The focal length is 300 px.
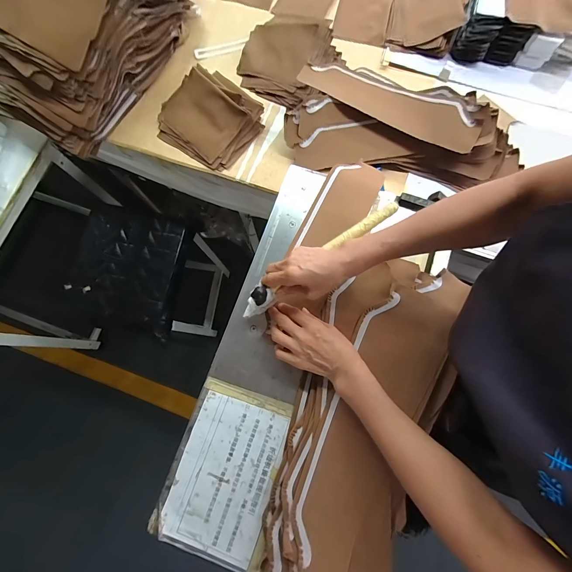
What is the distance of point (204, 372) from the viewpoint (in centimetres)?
135.2

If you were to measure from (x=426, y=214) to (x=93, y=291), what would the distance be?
88.2 centimetres

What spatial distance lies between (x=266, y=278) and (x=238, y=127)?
1.465 feet

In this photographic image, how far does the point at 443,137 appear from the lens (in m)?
0.627

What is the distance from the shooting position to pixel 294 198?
542 millimetres

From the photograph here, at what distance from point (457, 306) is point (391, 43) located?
0.746 m

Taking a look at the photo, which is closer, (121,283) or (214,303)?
(121,283)

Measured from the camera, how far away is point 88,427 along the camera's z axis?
1469 mm

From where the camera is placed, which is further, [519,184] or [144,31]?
[144,31]

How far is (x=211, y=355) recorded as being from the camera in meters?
1.403

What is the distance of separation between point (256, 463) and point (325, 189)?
1.529ft

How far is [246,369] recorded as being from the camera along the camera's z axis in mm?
474

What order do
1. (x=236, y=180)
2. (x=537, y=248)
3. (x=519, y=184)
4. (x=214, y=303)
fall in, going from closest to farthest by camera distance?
(x=537, y=248) < (x=519, y=184) < (x=236, y=180) < (x=214, y=303)

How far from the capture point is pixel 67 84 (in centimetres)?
67.1

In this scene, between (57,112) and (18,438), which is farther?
(18,438)

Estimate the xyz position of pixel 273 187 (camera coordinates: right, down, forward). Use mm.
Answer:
(-30, -230, 691)

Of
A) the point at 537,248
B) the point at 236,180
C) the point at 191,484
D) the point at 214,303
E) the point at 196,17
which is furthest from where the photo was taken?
the point at 214,303

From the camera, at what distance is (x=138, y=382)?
1358 mm

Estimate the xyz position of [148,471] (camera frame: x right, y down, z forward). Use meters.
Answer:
(-0.700, 0.941, 1.498)

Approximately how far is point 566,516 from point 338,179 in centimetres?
51.0

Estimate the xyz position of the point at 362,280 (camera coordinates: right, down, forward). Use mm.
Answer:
(121, -9, 469)

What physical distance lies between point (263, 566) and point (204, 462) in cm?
15.2

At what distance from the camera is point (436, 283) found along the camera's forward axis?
0.467 metres
